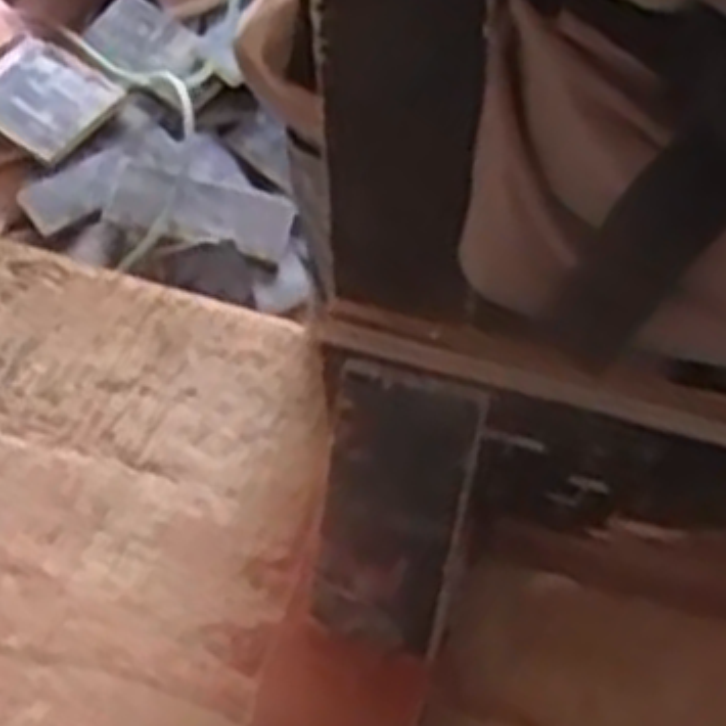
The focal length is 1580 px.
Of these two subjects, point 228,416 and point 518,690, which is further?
point 228,416

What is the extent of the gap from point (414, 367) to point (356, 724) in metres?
0.178

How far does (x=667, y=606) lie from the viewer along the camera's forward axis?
78.8 centimetres

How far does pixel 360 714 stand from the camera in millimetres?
729

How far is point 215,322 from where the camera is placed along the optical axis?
886 millimetres

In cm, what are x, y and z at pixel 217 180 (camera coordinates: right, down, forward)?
(-16.0, -19.9, 175.5)

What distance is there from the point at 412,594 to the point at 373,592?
18 mm

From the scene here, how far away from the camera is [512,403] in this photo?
67.3 cm

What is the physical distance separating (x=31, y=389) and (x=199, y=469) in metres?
0.107

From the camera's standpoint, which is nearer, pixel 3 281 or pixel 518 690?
pixel 518 690

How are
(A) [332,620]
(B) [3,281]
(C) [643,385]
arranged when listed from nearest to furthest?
(C) [643,385], (A) [332,620], (B) [3,281]

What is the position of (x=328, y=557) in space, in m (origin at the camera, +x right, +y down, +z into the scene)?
(-0.016, 0.089, 0.720)

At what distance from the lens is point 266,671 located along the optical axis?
74.2 centimetres

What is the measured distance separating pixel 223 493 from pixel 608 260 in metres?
0.336

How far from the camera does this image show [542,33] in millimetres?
510

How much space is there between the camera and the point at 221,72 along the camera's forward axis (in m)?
1.772

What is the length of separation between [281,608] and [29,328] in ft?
0.758

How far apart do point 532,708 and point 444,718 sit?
43mm

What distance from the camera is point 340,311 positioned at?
681 millimetres

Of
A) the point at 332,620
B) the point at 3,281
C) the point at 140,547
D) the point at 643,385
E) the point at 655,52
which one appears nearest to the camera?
the point at 655,52

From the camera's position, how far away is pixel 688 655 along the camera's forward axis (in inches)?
30.43

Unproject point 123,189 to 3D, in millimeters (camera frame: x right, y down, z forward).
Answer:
(-260, -188, 1725)

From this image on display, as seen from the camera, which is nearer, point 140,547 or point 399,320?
point 399,320
